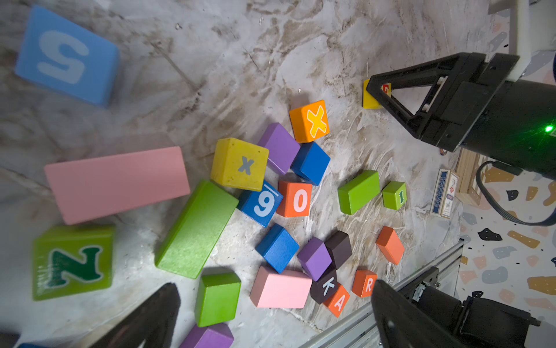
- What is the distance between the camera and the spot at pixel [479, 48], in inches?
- approximately 17 in
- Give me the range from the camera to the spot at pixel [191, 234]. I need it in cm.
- approximately 13 cm
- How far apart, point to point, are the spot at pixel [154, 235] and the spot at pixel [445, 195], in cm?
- approximately 49 cm
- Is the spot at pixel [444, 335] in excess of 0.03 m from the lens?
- yep
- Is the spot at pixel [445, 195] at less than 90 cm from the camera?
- yep
